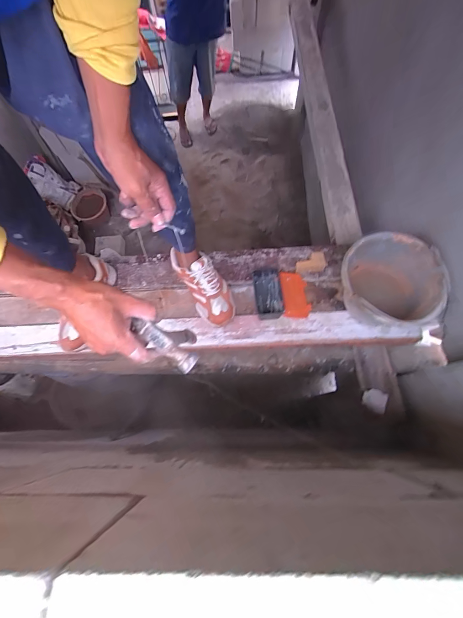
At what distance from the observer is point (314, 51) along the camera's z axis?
1.383 meters

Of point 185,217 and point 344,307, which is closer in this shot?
point 185,217

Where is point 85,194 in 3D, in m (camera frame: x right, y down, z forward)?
(-1.184, -0.922, 2.389)

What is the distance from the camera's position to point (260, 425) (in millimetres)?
2015

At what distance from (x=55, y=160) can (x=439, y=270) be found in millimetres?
2679

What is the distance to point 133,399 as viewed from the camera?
6.626 feet

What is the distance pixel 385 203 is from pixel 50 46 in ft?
3.524

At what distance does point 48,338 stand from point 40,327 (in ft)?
0.166

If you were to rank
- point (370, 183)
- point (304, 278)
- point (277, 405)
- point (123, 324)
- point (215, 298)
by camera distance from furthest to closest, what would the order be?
point (277, 405), point (370, 183), point (304, 278), point (215, 298), point (123, 324)

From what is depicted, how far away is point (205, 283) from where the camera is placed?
82.3 cm

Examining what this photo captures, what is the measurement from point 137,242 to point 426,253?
210.7 cm

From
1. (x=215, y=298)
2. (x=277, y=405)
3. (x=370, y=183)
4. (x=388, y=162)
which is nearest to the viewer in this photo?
(x=215, y=298)

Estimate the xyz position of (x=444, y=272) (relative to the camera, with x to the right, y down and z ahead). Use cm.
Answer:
(54.1, -9.2, 74.8)

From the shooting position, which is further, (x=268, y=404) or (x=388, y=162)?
(x=268, y=404)

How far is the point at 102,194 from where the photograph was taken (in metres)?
2.409

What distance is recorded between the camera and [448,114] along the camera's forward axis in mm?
763

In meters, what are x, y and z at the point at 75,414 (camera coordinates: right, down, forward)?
(-0.967, 0.653, 1.831)

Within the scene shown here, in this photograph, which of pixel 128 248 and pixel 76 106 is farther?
pixel 128 248

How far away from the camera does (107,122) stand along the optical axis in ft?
1.277

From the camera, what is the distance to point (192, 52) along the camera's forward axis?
2.252 metres

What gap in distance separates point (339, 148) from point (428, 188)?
50.1 centimetres

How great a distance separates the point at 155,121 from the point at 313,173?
225.9cm

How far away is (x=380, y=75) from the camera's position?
44.48 inches
